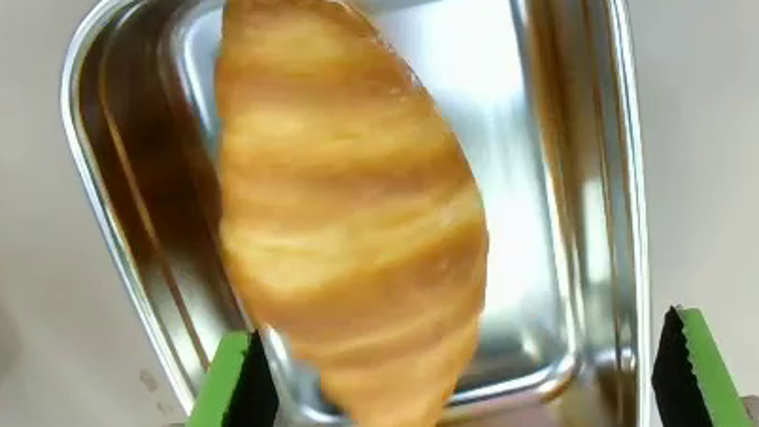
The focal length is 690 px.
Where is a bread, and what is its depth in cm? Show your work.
Position in the image: (355, 223)
Endpoints: (222, 207), (481, 200)
Span in pixels = sqrt((481 - 222)**2 + (207 - 200)**2) = 259 px
Real span ~ 6.3 cm
Distance = focal length * real span / span in pixels = 690 * 6.3 / 259 = 16.8 cm
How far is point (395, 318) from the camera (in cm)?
16.5
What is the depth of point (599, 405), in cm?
21.2
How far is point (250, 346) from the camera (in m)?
0.131
